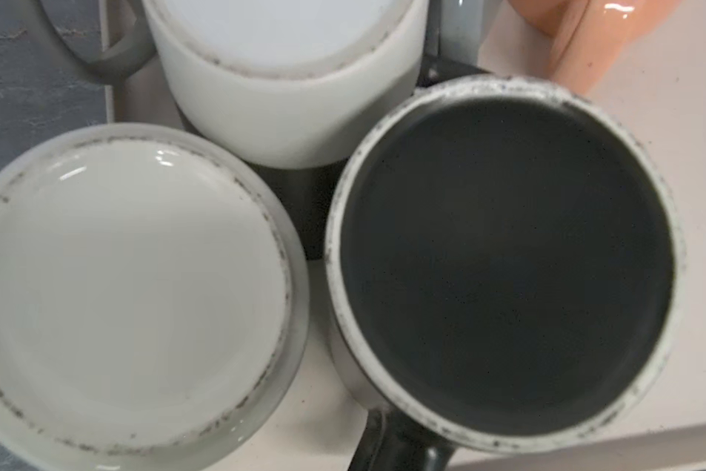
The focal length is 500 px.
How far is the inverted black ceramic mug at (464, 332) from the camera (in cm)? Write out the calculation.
True size ~ 7.0 cm
Edges: (339, 331), (666, 334)
Apparent size = sqrt((666 - 339)**2 + (334 - 331)**2) = 327 px
Distance from the camera = focal length * true size / apparent size = 500 * 7.0 / 327 = 10.7 cm
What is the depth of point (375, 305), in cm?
10.7
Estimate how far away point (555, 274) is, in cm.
10.9
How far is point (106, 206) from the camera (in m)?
0.116
